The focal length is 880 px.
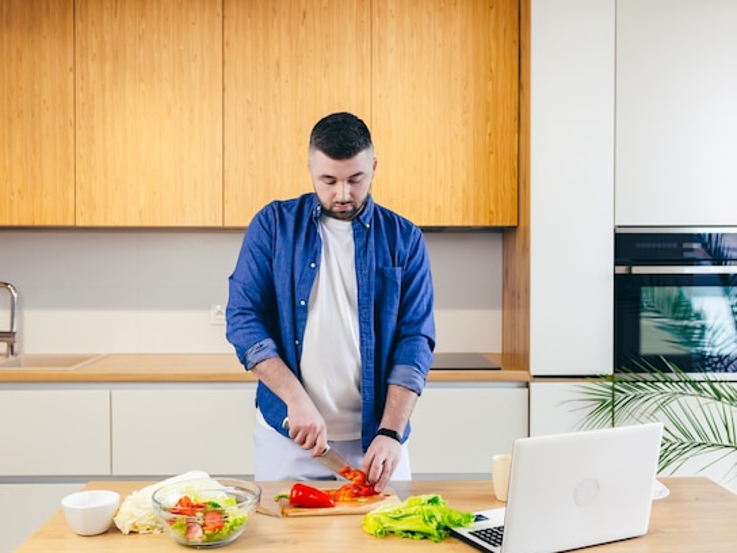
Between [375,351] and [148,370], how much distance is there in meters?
1.31

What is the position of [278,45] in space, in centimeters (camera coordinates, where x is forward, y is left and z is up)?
(337, 35, 89)

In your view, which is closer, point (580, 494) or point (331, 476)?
point (580, 494)

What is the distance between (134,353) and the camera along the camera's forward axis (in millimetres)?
3784

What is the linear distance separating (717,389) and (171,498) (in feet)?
7.41

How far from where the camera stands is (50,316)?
3.76 metres

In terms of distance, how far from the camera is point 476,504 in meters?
1.76

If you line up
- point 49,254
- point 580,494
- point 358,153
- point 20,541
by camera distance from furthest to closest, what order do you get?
point 49,254 > point 20,541 > point 358,153 > point 580,494

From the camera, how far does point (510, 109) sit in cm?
338

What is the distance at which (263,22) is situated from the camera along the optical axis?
11.1ft

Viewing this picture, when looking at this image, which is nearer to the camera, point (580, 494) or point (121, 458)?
point (580, 494)

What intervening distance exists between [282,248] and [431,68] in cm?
148

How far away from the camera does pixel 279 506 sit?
5.60 ft

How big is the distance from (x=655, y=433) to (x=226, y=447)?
198 cm

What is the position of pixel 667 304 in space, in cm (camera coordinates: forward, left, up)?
(325, -111, -10)

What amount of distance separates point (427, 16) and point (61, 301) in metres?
1.93

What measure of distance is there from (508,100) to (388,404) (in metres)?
1.68

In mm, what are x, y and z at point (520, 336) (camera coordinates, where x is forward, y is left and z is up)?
(3418, -594, -235)

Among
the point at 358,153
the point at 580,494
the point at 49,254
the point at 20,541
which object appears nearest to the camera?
the point at 580,494

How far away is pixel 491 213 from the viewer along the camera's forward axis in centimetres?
341

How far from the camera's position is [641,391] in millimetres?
3240

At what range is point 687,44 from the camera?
3.20 metres
